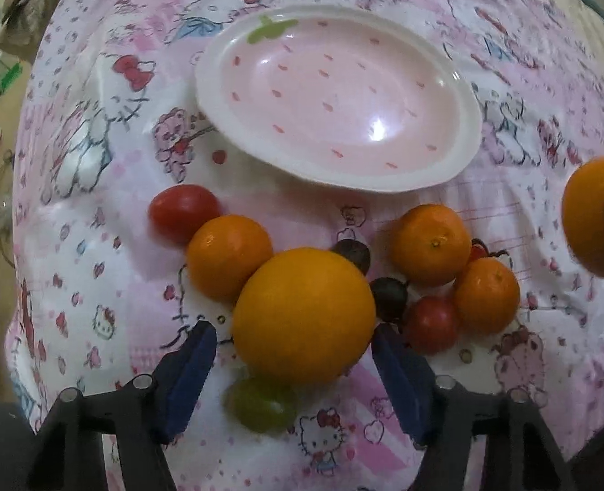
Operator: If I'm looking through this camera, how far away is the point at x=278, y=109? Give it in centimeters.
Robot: 16.9 cm
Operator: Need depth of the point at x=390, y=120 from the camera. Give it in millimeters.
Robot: 175 mm
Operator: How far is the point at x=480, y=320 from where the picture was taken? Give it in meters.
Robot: 0.119 m
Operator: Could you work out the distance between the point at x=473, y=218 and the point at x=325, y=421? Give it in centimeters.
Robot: 15.0 cm
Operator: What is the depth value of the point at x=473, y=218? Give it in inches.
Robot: 6.1 in
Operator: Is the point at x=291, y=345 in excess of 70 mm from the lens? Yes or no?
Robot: Yes
